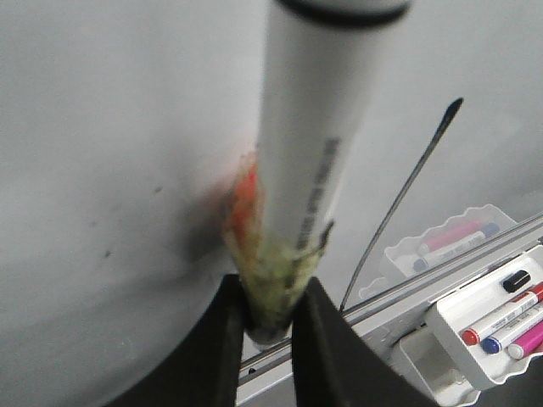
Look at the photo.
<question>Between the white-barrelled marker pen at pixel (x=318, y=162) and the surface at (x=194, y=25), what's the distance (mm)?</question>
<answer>32 millimetres</answer>
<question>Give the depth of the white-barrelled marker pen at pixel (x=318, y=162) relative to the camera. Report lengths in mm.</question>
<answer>79 millimetres</answer>
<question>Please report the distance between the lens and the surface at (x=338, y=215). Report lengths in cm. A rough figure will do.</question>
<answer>15 centimetres</answer>
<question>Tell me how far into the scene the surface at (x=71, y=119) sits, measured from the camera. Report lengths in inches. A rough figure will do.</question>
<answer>3 inches</answer>
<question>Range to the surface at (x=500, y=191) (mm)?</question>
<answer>228 millimetres</answer>
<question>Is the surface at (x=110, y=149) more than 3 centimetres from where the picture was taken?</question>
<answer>yes</answer>
